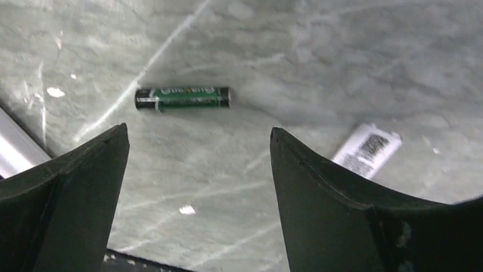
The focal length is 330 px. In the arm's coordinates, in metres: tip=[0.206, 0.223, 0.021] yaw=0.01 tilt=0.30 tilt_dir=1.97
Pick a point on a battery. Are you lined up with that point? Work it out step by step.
Battery: pixel (184, 96)
Where the gripper would land: (201, 114)
Gap right in the image: about -0.007 m
Gap up in the image: about 0.014 m
Image right, in the arm's axes = (cos(yaw), sin(yaw)) = (cos(0.01), sin(0.01)) = (1.000, 0.010)
Image up, in the arm's axes = (-sin(yaw), cos(yaw)) = (-0.010, 1.000)
Move = gap right * image right + gap up * image up = -0.007 * (1.000, 0.010) + 0.014 * (-0.010, 1.000) = (-0.007, 0.014) m
New position = tip + move = (0.206, 0.223) + (-0.007, 0.014) = (0.199, 0.237) m
Distance to move = sqrt((-0.007)^2 + 0.014^2) = 0.016 m
Lined up (within 0.02 m)? 0.016 < 0.02, so yes
